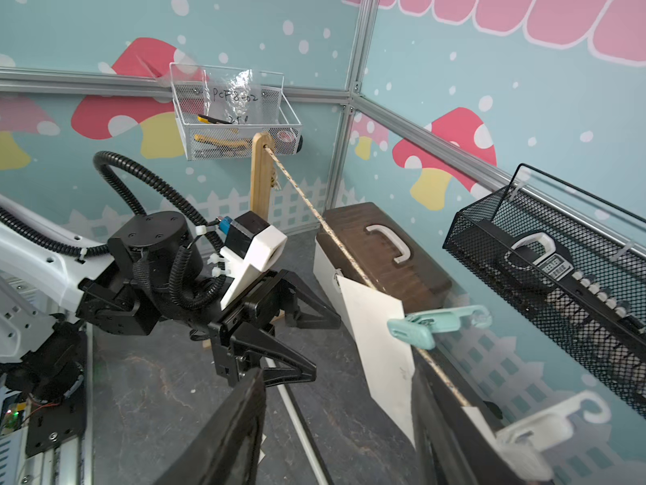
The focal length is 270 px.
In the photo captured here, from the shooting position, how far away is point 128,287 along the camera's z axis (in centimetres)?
30.4

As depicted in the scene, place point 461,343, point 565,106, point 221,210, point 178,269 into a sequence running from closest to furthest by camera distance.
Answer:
point 178,269 → point 565,106 → point 461,343 → point 221,210

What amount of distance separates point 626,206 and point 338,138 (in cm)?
70.6

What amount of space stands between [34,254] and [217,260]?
7.80 inches

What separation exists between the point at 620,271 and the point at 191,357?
2.547 ft

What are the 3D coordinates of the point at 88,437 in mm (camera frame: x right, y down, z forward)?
(-391, 303, 479)

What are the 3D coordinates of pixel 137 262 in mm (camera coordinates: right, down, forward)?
(-185, 18, 280)

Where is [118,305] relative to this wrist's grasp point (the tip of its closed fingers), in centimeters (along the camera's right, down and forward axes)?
(-22.1, 1.4, 20.2)

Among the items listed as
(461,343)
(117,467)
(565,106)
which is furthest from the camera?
(461,343)

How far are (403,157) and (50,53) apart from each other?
743 mm

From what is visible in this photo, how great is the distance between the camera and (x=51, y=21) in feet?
1.514

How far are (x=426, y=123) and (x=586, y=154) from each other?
1.053 ft

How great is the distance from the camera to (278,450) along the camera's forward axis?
0.504 metres

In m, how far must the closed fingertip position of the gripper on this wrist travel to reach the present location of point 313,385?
0.554

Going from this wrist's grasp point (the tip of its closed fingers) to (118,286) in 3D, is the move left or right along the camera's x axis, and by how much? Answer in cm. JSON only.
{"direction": "left", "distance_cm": 23.0}

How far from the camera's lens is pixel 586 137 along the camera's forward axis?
1.362ft

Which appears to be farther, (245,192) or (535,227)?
(245,192)

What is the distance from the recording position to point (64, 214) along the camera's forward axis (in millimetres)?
636

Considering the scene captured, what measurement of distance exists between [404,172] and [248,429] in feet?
2.438

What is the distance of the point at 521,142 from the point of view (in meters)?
0.491

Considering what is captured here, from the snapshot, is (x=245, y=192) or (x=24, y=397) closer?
(x=24, y=397)

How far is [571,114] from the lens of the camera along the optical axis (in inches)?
16.72

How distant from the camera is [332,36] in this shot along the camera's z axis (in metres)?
0.704

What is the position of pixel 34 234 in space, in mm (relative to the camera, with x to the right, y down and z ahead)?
(-299, -8, 295)

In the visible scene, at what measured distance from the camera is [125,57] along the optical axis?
0.532 m

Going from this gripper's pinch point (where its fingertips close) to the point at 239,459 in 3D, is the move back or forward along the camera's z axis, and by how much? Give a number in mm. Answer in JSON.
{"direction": "back", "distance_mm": 27}

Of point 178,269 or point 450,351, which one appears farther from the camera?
point 450,351
